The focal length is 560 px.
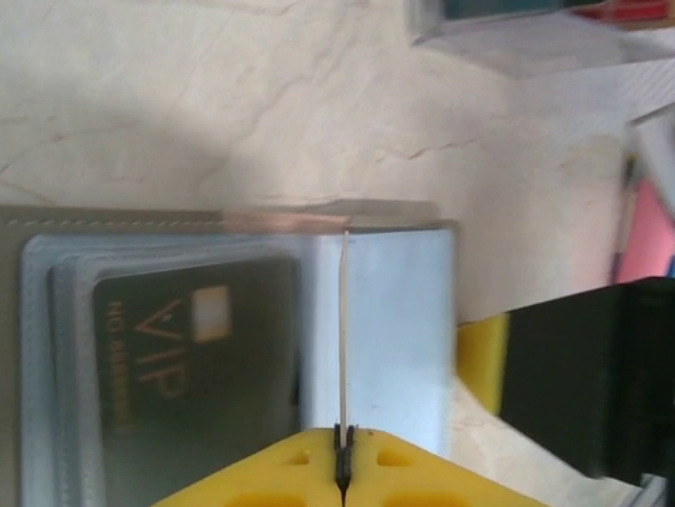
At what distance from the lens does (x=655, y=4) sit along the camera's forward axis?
0.664ft

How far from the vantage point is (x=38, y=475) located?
0.11 meters

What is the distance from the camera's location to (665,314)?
165mm

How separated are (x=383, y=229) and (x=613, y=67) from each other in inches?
10.88

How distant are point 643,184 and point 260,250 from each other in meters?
0.35

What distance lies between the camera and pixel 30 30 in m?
0.10

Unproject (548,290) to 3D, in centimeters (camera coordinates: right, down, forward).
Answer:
(11.4, 2.0, 29.8)

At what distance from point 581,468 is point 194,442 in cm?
11.7

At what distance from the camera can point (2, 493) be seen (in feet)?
0.34

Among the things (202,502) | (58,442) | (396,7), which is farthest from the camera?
(396,7)

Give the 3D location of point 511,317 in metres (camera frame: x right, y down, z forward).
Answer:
(0.059, 0.021, 0.186)

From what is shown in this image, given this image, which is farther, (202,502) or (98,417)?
(98,417)

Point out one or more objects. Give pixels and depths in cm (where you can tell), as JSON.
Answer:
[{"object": "black VIP credit card", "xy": [195, 350], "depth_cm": 12.4}, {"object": "thin pale credit card", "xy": [343, 322]}]

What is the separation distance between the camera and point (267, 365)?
0.14 meters

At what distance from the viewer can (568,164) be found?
0.31 meters

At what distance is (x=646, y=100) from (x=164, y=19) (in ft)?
1.40

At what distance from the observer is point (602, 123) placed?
0.35 metres

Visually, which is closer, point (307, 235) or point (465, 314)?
point (307, 235)
